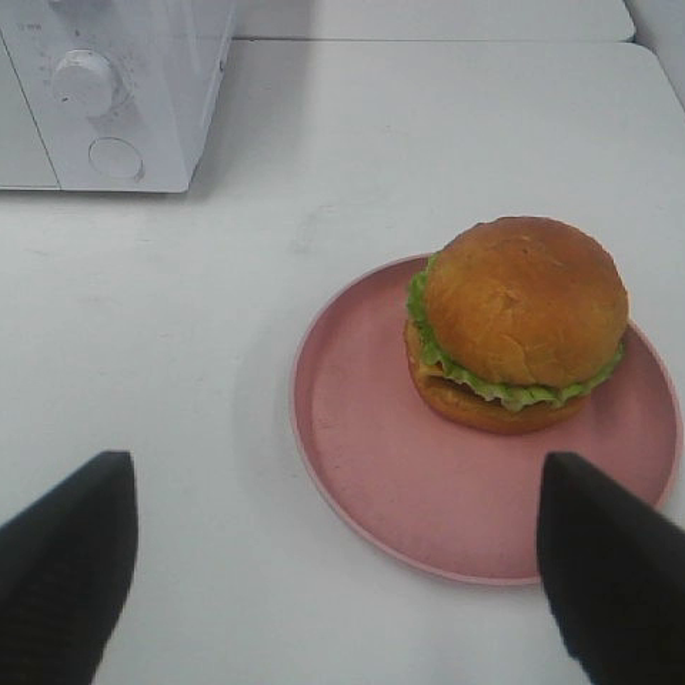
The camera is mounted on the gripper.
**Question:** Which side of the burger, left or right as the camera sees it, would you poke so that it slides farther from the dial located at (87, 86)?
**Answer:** left

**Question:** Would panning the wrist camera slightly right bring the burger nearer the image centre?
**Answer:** yes

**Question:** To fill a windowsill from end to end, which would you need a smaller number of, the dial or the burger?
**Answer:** the burger

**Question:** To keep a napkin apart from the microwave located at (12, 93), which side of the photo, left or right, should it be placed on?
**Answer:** right

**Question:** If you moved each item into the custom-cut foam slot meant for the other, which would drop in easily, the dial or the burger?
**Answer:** the dial

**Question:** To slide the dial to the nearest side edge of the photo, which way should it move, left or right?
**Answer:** left

